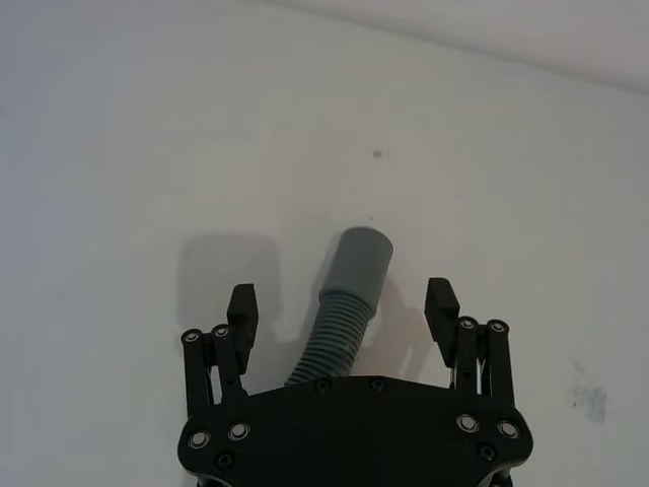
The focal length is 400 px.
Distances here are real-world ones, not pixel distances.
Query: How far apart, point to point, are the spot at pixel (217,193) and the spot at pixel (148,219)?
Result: Estimated: 39 mm.
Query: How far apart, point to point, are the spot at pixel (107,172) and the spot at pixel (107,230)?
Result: Estimated: 39 mm.
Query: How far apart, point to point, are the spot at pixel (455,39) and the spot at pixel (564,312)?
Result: Estimated: 249 mm.
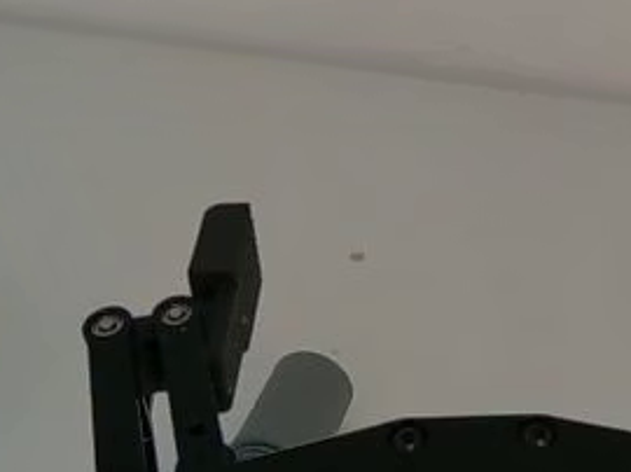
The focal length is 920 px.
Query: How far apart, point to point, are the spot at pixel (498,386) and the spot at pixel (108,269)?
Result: Estimated: 157 mm.
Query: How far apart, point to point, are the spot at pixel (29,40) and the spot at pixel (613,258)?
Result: Estimated: 345 mm.
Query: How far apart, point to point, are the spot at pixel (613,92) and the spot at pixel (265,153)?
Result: Estimated: 192 mm.
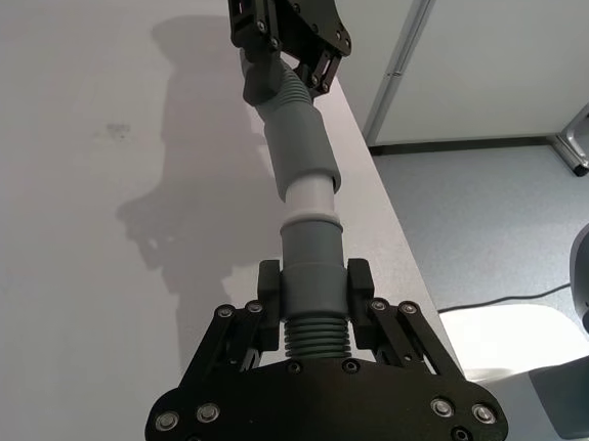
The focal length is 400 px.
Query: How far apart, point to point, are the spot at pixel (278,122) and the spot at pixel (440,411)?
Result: Estimated: 150 mm.
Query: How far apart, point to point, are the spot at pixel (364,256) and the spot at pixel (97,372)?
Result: Estimated: 180 mm.
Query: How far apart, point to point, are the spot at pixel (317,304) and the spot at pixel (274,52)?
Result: Estimated: 130 mm.
